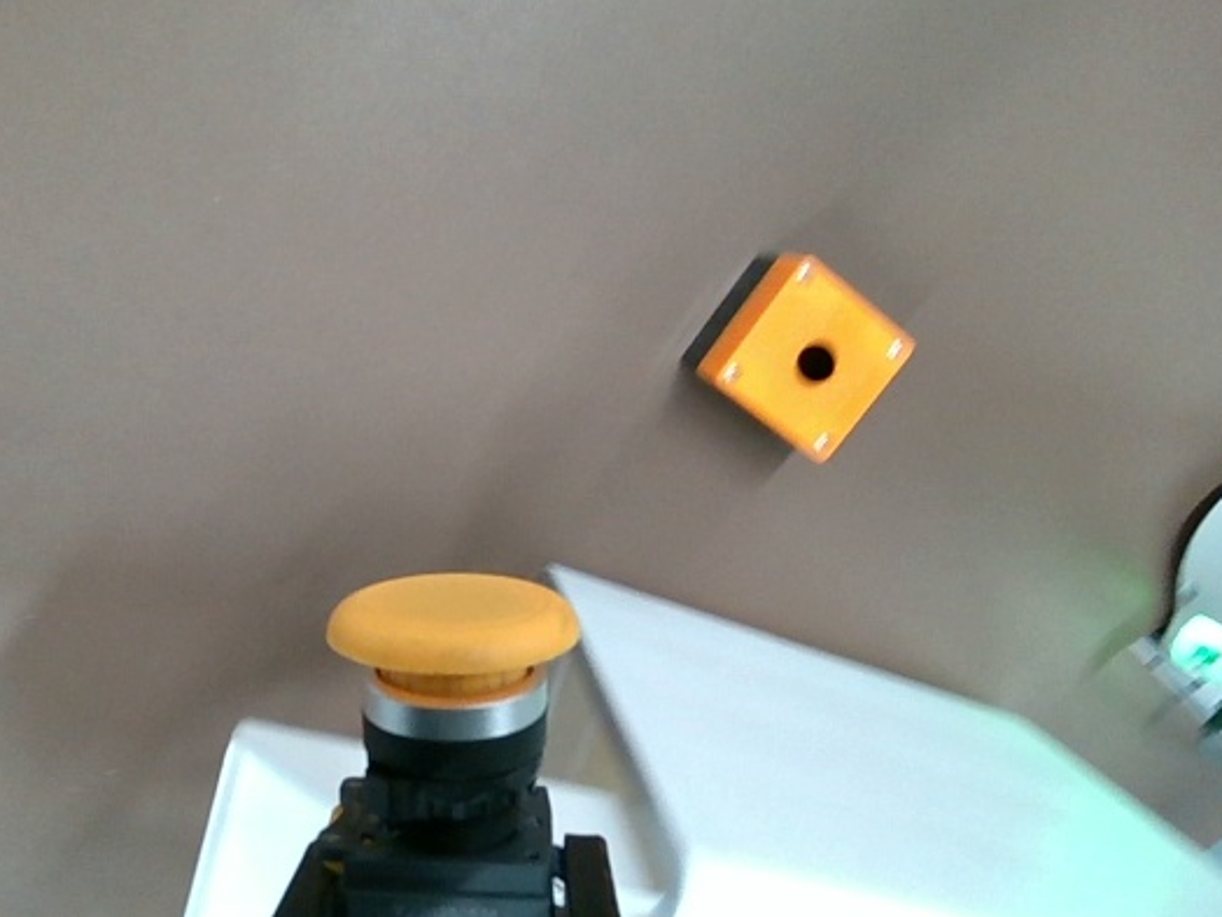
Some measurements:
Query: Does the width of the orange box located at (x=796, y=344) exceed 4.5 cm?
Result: Yep
